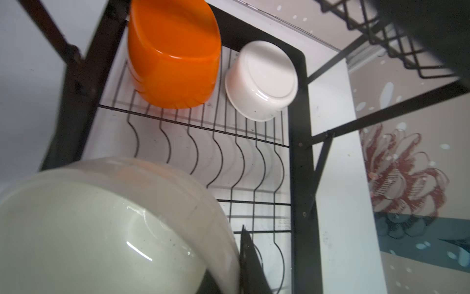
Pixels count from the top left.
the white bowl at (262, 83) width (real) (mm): 109
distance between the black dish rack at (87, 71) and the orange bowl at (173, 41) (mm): 83
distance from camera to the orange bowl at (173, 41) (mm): 159
